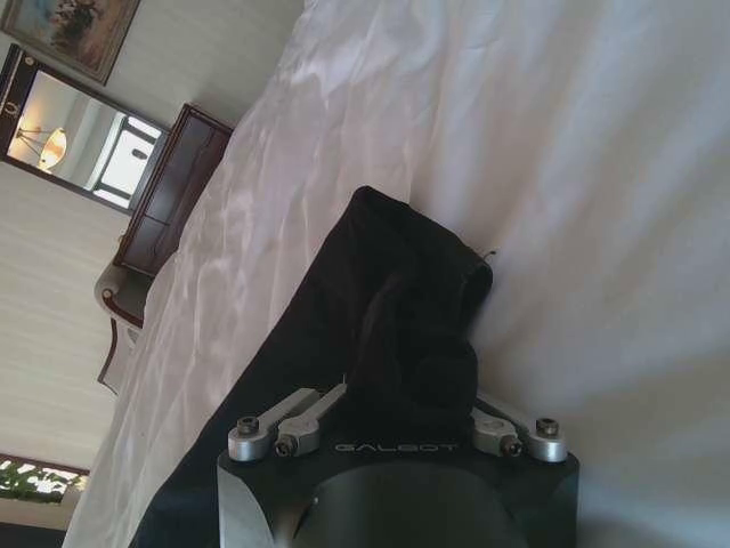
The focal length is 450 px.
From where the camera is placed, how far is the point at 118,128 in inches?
120.69

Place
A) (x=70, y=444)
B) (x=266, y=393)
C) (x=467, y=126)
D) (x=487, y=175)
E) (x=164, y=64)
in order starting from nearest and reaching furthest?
1. (x=487, y=175)
2. (x=467, y=126)
3. (x=266, y=393)
4. (x=164, y=64)
5. (x=70, y=444)

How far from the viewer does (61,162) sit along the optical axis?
3.040 m

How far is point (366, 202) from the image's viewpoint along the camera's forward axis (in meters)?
0.238

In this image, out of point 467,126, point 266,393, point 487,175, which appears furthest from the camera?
point 266,393

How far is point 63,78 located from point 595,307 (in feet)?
11.924

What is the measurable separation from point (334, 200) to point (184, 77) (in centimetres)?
331.1

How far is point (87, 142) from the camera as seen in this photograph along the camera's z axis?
304.3 centimetres

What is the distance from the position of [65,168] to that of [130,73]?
792 mm

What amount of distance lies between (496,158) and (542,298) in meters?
0.075

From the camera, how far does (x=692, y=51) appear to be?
0.131 m

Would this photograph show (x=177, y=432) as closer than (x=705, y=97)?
No

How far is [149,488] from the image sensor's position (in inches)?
16.70

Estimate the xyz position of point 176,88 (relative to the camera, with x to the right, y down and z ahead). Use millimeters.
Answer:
(-1291, -1335, 3116)

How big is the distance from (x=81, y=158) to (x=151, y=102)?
0.616 m

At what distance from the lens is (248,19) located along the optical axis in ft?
10.096

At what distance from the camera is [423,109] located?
27.5cm

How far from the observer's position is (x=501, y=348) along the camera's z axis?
16.5cm

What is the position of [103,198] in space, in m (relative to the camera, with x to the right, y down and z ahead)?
(-1.843, -0.576, 3.184)

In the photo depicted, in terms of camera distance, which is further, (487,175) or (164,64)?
(164,64)

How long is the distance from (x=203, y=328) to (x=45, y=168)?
324.1 centimetres

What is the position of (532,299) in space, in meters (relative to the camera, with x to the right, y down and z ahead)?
(0.060, 0.008, 0.157)

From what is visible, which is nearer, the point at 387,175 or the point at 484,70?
the point at 484,70
